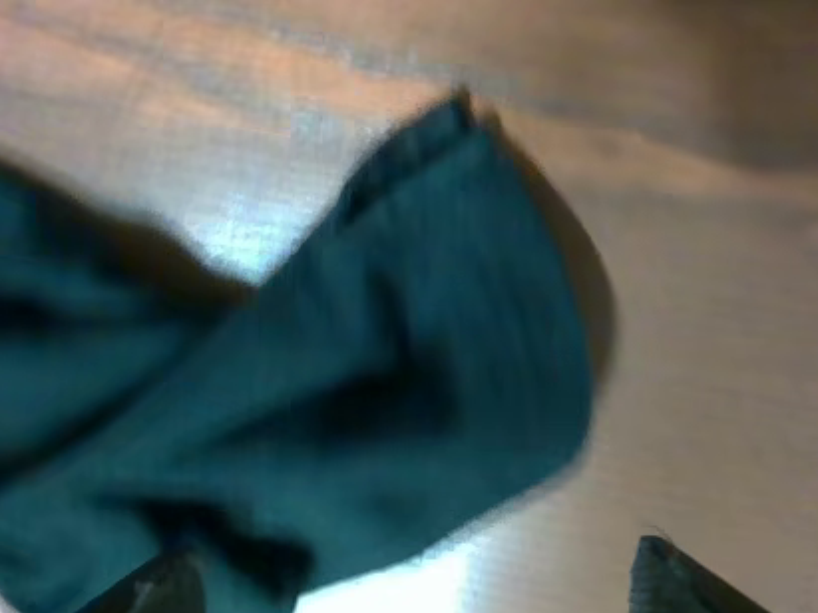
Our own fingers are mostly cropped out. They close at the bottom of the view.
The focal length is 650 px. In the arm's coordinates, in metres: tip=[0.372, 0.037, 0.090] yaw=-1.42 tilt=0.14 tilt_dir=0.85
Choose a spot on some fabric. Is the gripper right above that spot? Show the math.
Fabric: pixel (88, 424)
Spot straight below the gripper: (443, 373)
Gap right in the image ~ -0.108 m
Gap up in the image ~ -0.019 m
Image right, in the arm's axes = (cos(yaw), sin(yaw)) = (cos(-1.42), sin(-1.42)) = (0.150, -0.989)
Image up, in the arm's axes = (-sin(yaw), cos(yaw)) = (0.989, 0.150)
Move = gap right * image right + gap up * image up = -0.108 * (0.150, -0.989) + (-0.019) * (0.989, 0.150) = (-0.035, 0.104) m
Target = tip + move = (0.372, 0.037) + (-0.035, 0.104) = (0.337, 0.141) m
Length of the move = sqrt((-0.035)**2 + 0.104**2) = 0.110 m
Lined up (within 0.02 m)? 0.110 >= 0.02, so no
